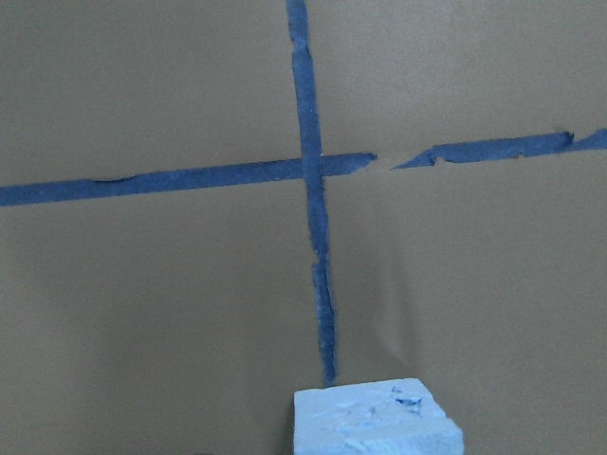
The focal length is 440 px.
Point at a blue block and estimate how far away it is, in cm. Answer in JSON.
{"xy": [386, 417], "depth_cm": 16.9}
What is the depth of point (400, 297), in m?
0.214
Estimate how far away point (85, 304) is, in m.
0.217
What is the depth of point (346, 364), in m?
0.214
